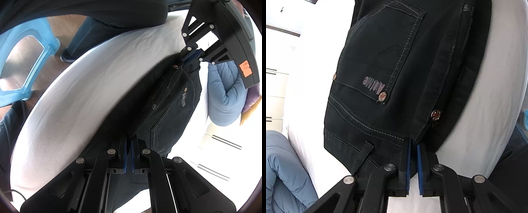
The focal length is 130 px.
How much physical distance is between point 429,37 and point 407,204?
0.186 meters

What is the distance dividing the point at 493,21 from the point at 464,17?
0.119 ft

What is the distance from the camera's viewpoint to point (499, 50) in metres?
0.086

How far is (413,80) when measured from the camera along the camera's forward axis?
115 mm

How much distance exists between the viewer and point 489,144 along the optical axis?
0.302ft

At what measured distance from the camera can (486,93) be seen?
0.095m

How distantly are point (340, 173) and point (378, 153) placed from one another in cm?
15.4

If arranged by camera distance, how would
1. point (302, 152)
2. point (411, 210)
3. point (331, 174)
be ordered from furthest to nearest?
point (302, 152), point (331, 174), point (411, 210)

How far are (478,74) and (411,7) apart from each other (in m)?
0.096

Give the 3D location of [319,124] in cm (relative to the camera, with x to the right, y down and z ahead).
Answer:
(-19.0, 4.4, 28.8)

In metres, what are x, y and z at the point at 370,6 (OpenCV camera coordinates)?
(-0.044, -0.143, 0.152)

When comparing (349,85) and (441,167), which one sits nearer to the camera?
(441,167)

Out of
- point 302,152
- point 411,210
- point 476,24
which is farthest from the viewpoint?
point 302,152

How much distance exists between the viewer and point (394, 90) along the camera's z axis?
0.121 m

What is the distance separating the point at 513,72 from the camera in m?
0.081

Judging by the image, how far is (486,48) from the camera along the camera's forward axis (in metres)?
0.091

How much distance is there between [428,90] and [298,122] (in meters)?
0.552

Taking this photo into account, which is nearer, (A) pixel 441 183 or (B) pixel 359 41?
(A) pixel 441 183

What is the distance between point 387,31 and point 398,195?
0.143 m

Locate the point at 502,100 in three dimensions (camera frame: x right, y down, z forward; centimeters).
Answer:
(8.8, -0.5, 8.7)

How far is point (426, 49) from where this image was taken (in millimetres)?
107

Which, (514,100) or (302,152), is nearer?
(514,100)

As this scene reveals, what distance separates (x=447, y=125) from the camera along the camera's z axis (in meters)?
0.111
